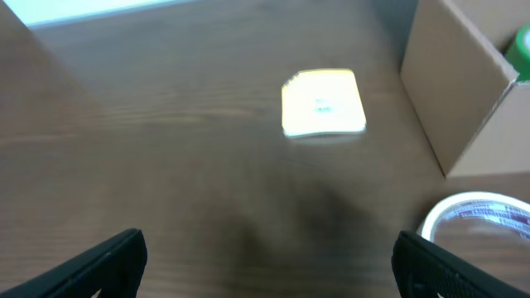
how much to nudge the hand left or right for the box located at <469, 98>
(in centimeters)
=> 13.3 cm right
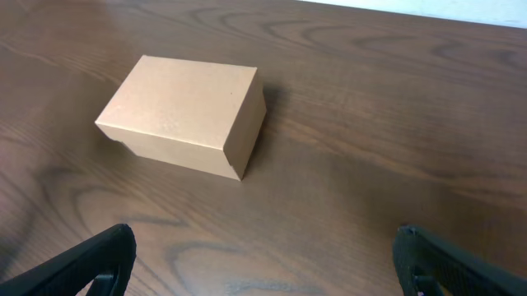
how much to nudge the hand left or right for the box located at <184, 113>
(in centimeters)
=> 10.0 cm left
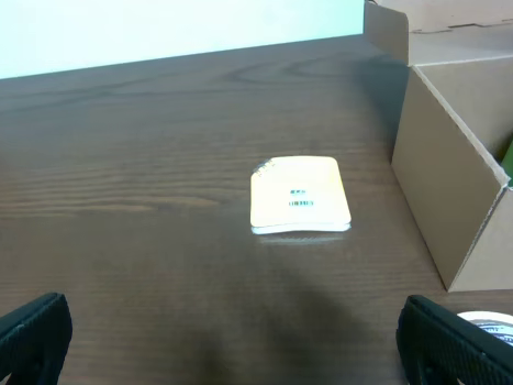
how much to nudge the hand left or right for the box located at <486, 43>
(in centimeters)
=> 21.7 cm right
